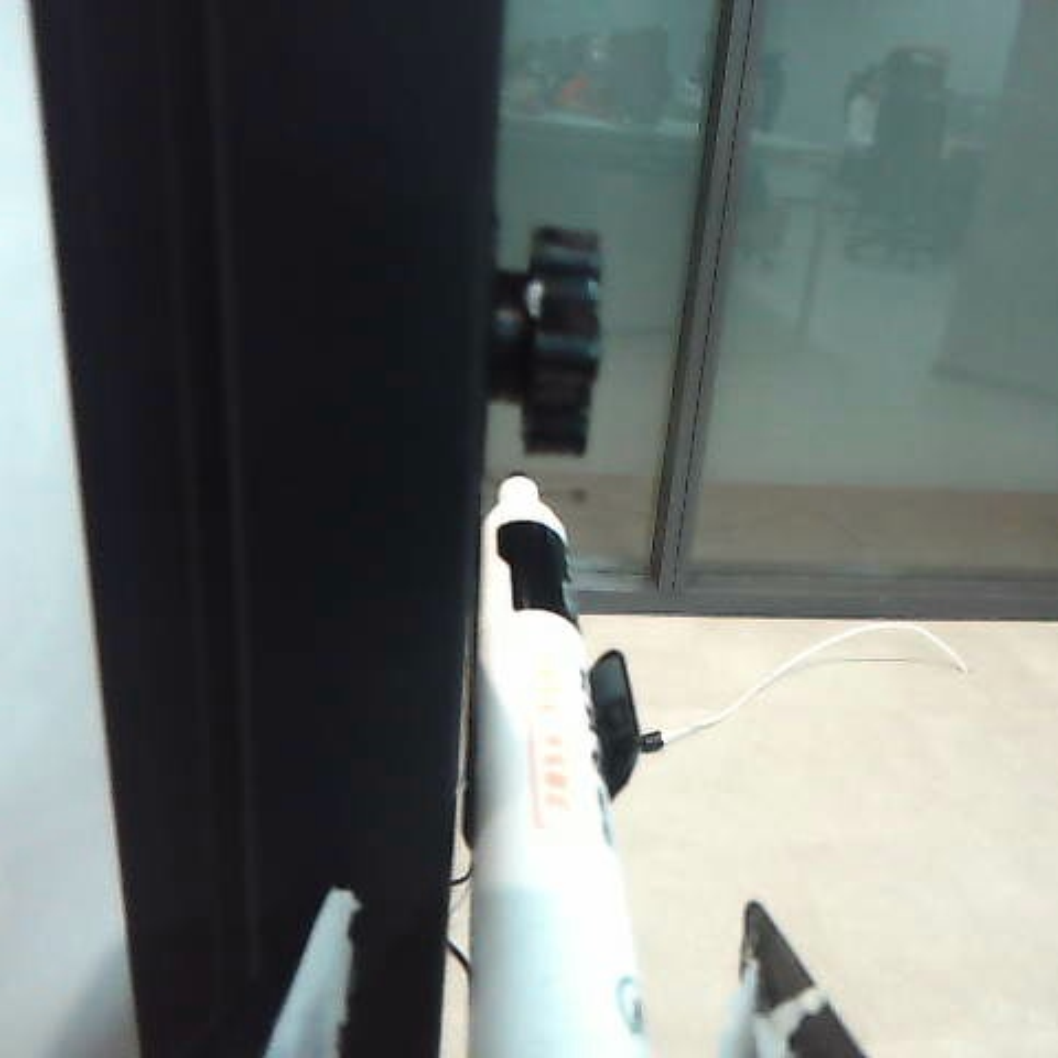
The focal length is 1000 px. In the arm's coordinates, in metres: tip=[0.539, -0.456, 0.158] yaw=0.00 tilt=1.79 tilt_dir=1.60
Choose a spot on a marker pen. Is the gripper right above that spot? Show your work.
Marker pen: at (552, 816)
Spot straight below the gripper: (551, 915)
Error right in the picture ≈ -0.002 m
Error up in the picture ≈ 0.006 m
Picture right, in the arm's axes = (cos(yaw), sin(yaw)) = (cos(0.00), sin(0.00)) = (1.000, 0.000)
Picture up, in the arm's axes = (-sin(yaw), cos(yaw)) = (0.000, 1.000)
Move = error right × picture right + error up × picture up = -0.002 × (1.000, 0.000) + 0.006 × (0.000, 1.000) = (-0.002, 0.006) m
Target = tip + move = (0.539, -0.456) + (-0.002, 0.006) = (0.537, -0.450) m
Length of the move = √((-0.002)² + 0.006²) = 0.006 m
Lined up (within 0.02 m)? 0.006 < 0.02, so yes
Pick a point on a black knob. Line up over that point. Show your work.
Black knob: at (543, 340)
Spot straight below the gripper: (551, 915)
Error right in the picture ≈ -0.007 m
Error up in the picture ≈ 0.014 m
Picture right, in the arm's axes = (cos(yaw), sin(yaw)) = (cos(0.00), sin(0.00)) = (1.000, 0.000)
Picture up, in the arm's axes = (-sin(yaw), cos(yaw)) = (0.000, 1.000)
Move = error right × picture right + error up × picture up = -0.007 × (1.000, 0.000) + 0.014 × (0.000, 1.000) = (-0.007, 0.014) m
Target = tip + move = (0.539, -0.456) + (-0.007, 0.014) = (0.532, -0.442) m
Length of the move = √((-0.007)² + 0.014²) = 0.016 m
Lined up before the move (within 0.02 m)? 0.016 < 0.02, so yes
